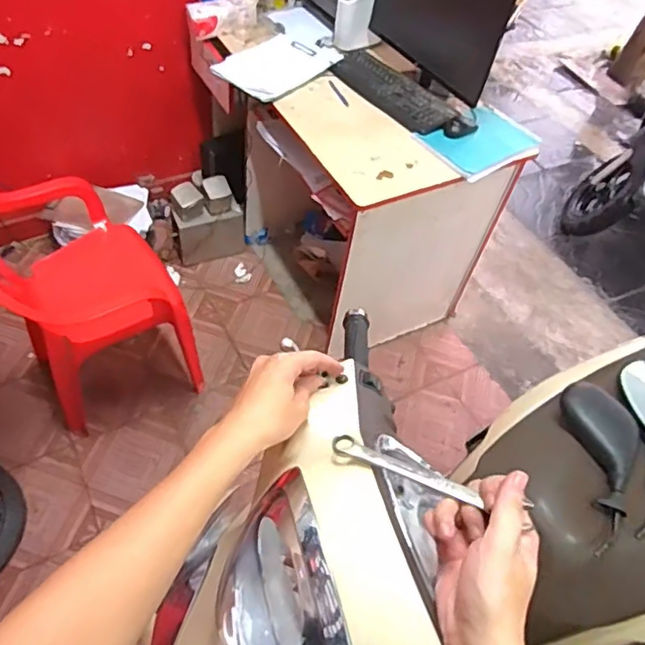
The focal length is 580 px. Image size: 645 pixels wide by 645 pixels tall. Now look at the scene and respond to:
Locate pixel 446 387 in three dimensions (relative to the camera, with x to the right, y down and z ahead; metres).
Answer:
(0.397, 0.206, 1.909)

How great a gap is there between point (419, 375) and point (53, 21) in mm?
1542

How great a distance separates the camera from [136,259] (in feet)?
4.924

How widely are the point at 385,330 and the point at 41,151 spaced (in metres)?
1.284

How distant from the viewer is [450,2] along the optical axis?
1449 mm

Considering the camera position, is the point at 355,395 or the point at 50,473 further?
the point at 50,473

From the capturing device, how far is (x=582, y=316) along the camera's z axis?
86.27 inches

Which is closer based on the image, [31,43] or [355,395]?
[355,395]

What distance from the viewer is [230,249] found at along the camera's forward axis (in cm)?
212.0

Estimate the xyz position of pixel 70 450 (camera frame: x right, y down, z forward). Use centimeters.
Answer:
(-74.1, 37.4, 166.6)

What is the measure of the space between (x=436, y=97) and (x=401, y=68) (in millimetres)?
163

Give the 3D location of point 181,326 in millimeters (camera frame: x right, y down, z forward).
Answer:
(-370, 11, 1492)

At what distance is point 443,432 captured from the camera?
1.785m

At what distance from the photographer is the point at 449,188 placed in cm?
146.6

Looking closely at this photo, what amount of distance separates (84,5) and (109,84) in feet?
0.886

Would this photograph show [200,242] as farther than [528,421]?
Yes

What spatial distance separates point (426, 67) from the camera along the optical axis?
1574 millimetres

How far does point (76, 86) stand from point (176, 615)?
65.33 inches

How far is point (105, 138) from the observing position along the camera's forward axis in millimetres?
1952

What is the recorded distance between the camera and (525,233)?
7.968 feet

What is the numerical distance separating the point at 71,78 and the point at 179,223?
1.833ft

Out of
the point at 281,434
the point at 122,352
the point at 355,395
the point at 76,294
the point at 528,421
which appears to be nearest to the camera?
the point at 281,434

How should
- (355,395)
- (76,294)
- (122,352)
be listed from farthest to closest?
(122,352)
(76,294)
(355,395)
